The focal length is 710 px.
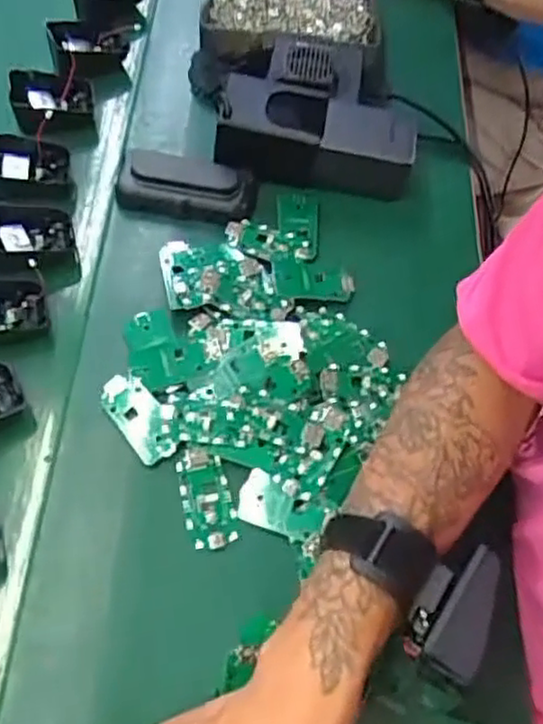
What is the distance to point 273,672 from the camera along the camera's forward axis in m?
0.343

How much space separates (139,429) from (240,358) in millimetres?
82

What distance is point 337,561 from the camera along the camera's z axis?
1.188 ft

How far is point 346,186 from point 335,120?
5.4cm

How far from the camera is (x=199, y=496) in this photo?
0.452 meters

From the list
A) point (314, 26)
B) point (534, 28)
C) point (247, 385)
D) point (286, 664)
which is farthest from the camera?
point (534, 28)

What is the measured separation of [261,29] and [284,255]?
0.241m

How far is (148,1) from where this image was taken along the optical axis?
665 mm

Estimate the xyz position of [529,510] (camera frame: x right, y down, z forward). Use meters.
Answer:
(0.144, 0.082, 0.398)

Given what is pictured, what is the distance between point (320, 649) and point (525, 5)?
0.634 m

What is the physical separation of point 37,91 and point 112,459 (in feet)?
1.081

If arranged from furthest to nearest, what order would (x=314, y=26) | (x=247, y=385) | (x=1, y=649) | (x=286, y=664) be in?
(x=314, y=26), (x=247, y=385), (x=1, y=649), (x=286, y=664)

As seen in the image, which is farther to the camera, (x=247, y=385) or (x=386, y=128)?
(x=386, y=128)

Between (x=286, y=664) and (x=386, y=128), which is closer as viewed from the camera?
(x=286, y=664)

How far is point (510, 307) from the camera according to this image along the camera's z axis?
1.202ft

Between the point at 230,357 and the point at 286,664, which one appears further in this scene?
the point at 230,357

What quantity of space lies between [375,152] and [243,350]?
0.201 m

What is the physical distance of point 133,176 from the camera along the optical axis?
0.540 m

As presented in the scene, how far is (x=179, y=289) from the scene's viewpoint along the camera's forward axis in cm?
50.4

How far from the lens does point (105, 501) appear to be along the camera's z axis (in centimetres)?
44.2

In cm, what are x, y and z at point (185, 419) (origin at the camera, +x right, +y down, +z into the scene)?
(-5.6, 3.7, 46.4)

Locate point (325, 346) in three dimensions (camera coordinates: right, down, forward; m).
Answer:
(0.038, -0.011, 0.497)

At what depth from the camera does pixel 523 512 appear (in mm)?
408
